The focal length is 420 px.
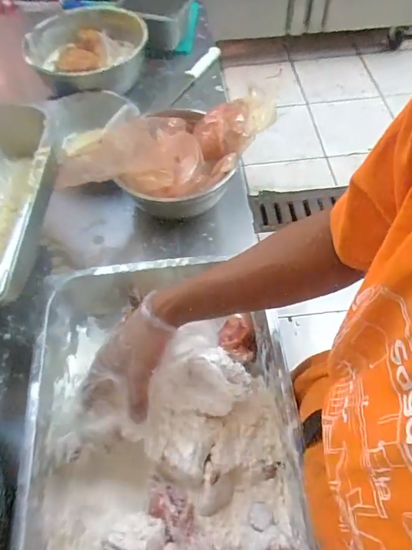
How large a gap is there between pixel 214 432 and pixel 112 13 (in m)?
1.003

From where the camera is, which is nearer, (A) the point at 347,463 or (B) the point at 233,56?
(A) the point at 347,463

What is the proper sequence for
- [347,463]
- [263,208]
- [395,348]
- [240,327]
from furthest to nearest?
[263,208] → [240,327] → [347,463] → [395,348]

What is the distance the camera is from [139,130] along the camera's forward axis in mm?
704

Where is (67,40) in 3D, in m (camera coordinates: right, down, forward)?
(-0.348, -0.587, 1.047)

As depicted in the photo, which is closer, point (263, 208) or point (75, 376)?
point (75, 376)

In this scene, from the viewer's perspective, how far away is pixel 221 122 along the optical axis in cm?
71.9

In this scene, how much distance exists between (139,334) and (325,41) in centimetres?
254.9

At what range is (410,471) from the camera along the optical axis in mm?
240

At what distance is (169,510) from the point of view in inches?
19.38

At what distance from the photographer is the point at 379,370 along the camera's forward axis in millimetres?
282

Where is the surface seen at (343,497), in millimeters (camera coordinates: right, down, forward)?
(98, 158, 302)

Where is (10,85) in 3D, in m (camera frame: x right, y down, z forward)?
(-0.683, -0.660, 1.459)

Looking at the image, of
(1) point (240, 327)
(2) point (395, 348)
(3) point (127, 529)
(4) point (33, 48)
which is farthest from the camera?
(4) point (33, 48)

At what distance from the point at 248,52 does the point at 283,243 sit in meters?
2.255

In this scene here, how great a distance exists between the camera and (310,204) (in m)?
1.835

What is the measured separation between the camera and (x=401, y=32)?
2.357 meters

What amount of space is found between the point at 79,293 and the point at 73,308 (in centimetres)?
2.8

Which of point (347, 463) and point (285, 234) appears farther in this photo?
point (285, 234)

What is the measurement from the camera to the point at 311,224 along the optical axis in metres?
0.436

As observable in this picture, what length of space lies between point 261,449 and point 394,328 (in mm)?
341

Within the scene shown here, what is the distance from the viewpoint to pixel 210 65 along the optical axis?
1.056 m

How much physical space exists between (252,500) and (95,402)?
0.226m
